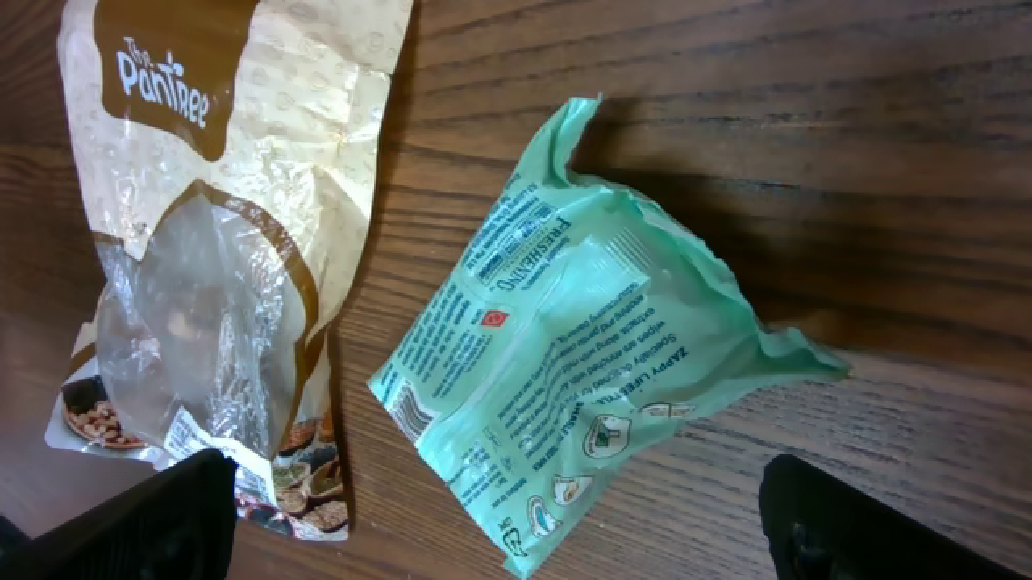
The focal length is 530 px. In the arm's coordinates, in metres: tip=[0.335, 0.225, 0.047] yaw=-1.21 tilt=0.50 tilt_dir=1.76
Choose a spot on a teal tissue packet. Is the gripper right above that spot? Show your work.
Teal tissue packet: pixel (586, 340)
Going straight down, the gripper lands at: (557, 421)
Gap right in the image ≈ 0.006 m
Gap up in the image ≈ 0.020 m
Image right, in the arm's axes = (cos(yaw), sin(yaw)) = (cos(-1.21), sin(-1.21)) = (0.353, -0.936)
Image up, in the arm's axes = (-sin(yaw), cos(yaw)) = (0.936, 0.353)
Move = gap right × image right + gap up × image up = 0.006 × (0.353, -0.936) + 0.020 × (0.936, 0.353) = (0.021, 0.001) m
New position = tip + move = (0.335, 0.225) + (0.021, 0.001) = (0.356, 0.226) m
Length of the move = √(0.021² + 0.001²) = 0.021 m
Lined up (within 0.02 m)? 0.021 ≥ 0.02, so no
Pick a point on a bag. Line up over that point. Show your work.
Bag: pixel (228, 91)
Going straight down, the gripper lands at: (557, 421)
Gap right in the image ≈ -0.109 m
Gap up in the image ≈ 0.067 m
Image right, in the arm's axes = (cos(yaw), sin(yaw)) = (cos(-1.21), sin(-1.21)) = (0.353, -0.936)
Image up, in the arm's axes = (-sin(yaw), cos(yaw)) = (0.936, 0.353)
Move = gap right × image right + gap up × image up = -0.109 × (0.353, -0.936) + 0.067 × (0.936, 0.353) = (0.024, 0.126) m
New position = tip + move = (0.335, 0.225) + (0.024, 0.126) = (0.359, 0.351) m
Length of the move = √(0.024² + 0.126²) = 0.128 m
Lined up to begin with (within 0.02 m)? 0.128 ≥ 0.02, so no
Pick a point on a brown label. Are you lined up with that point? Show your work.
Brown label: pixel (170, 41)
Going straight down, the gripper lands at: (557, 421)
Gap right in the image ≈ -0.135 m
Gap up in the image ≈ 0.081 m
Image right, in the arm's axes = (cos(yaw), sin(yaw)) = (cos(-1.21), sin(-1.21)) = (0.353, -0.936)
Image up, in the arm's axes = (-sin(yaw), cos(yaw)) = (0.936, 0.353)
Move = gap right × image right + gap up × image up = -0.135 × (0.353, -0.936) + 0.081 × (0.936, 0.353) = (0.028, 0.155) m
New position = tip + move = (0.335, 0.225) + (0.028, 0.155) = (0.363, 0.380) m
Length of the move = √(0.028² + 0.155²) = 0.158 m
Lined up (within 0.02 m)? 0.158 ≥ 0.02, so no
